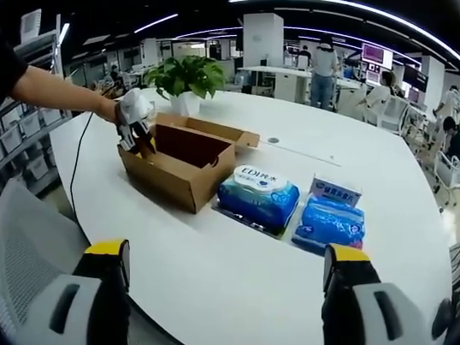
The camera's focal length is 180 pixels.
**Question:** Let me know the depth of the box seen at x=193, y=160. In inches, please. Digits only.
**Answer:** 19.9

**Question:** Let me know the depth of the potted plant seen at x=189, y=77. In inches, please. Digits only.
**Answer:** 28.0

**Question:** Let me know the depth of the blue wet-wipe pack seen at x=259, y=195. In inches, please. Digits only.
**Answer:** 12.3

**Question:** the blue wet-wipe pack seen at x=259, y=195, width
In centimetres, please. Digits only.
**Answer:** 14.1

